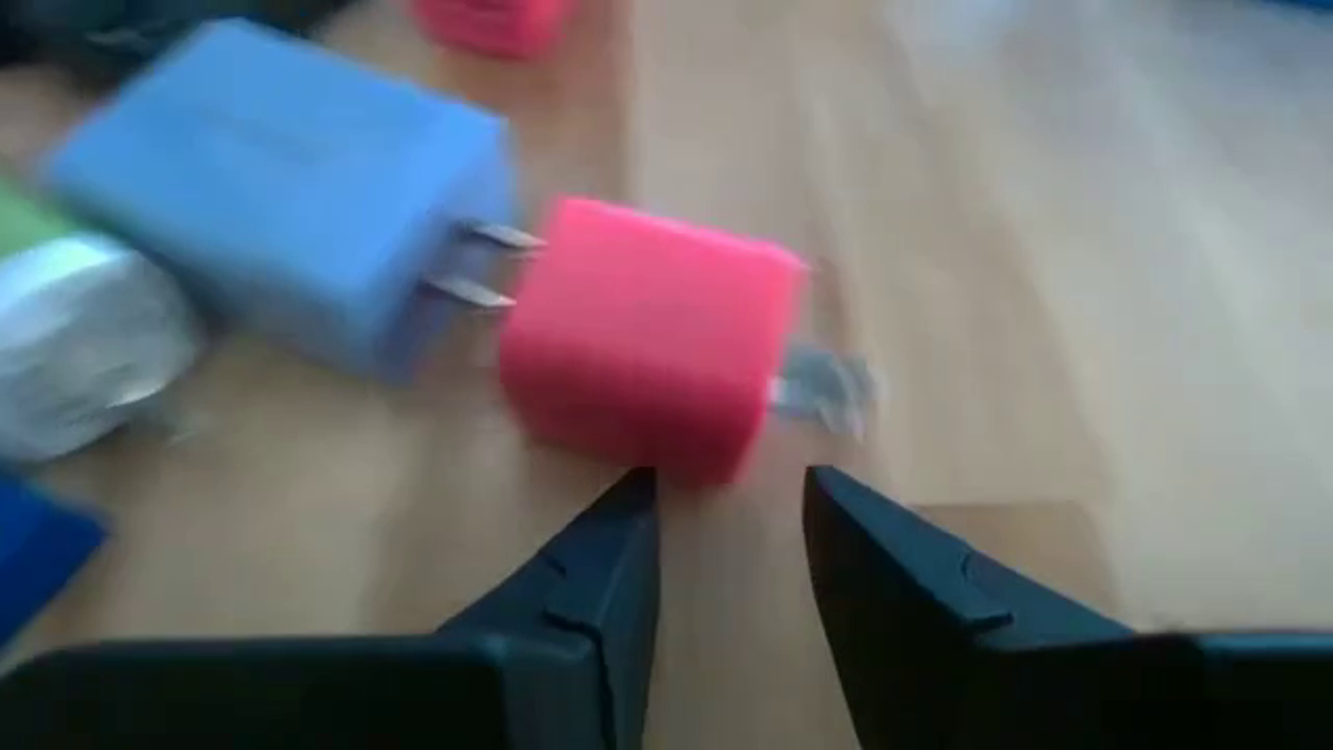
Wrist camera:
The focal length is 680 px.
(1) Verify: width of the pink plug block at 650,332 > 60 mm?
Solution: Nope
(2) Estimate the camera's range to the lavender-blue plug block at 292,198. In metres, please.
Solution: Roughly 0.107 m.
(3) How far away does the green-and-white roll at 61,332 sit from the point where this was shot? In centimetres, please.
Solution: That's 9.4 cm.
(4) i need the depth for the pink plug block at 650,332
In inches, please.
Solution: Looks like 3.8 in.
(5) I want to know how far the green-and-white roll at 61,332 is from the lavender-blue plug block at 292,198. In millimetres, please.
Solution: That's roughly 36 mm.
